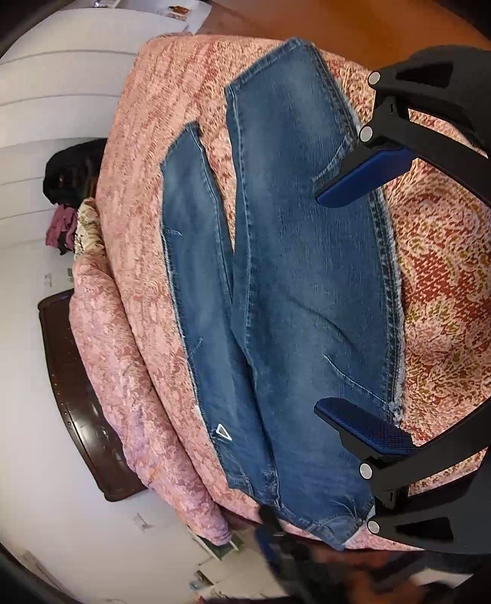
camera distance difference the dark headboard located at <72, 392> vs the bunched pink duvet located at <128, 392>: 0.58m
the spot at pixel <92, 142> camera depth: 1.26m
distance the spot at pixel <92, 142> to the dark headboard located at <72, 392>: 2.07m
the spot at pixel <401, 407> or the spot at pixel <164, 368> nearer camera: the spot at pixel <401, 407>
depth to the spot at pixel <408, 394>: 0.17m
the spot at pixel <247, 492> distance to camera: 0.44m
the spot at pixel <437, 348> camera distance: 0.14m
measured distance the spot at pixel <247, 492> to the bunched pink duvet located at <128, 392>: 0.59m
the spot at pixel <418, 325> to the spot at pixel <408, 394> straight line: 0.07m
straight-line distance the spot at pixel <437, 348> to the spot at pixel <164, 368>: 0.66m
